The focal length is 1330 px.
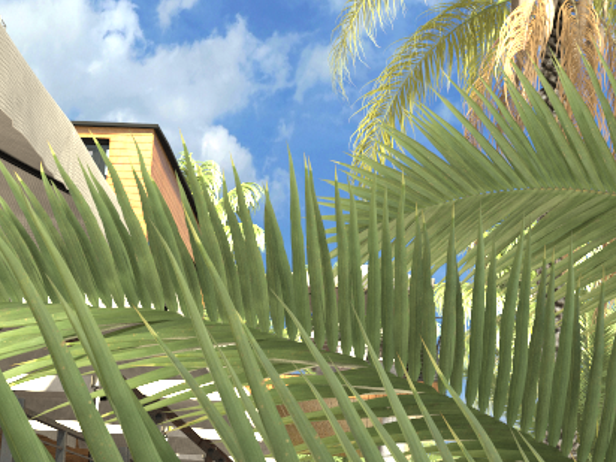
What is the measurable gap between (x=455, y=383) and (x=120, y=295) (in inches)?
17.5

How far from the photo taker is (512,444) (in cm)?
140

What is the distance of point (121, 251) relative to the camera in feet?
5.69

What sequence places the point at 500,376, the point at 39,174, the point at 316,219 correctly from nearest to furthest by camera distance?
the point at 500,376 < the point at 316,219 < the point at 39,174

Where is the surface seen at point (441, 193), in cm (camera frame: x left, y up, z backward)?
(-29, 8, -287)

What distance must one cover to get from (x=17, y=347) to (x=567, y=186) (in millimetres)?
1359

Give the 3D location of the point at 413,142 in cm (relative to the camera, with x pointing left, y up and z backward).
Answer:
(-22, 19, -287)

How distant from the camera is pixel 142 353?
148 centimetres

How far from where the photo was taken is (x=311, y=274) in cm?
166

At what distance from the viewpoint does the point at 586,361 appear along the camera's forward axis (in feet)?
59.2

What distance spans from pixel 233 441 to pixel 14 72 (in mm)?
2820

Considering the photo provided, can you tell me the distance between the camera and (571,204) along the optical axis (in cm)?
253

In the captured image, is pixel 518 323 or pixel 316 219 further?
pixel 316 219

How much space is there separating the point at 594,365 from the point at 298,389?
0.39 meters

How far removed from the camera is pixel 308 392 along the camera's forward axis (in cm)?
142

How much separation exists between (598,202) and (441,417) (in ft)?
3.71

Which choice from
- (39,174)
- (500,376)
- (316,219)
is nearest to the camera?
(500,376)

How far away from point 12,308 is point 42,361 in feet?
0.58

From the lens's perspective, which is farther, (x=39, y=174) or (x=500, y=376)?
(x=39, y=174)

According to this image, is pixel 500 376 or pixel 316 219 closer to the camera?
pixel 500 376

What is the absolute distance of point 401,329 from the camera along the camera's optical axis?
1.60 meters

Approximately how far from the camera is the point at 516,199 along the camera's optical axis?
265cm

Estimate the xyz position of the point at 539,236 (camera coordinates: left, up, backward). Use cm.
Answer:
(-43, -1, -251)
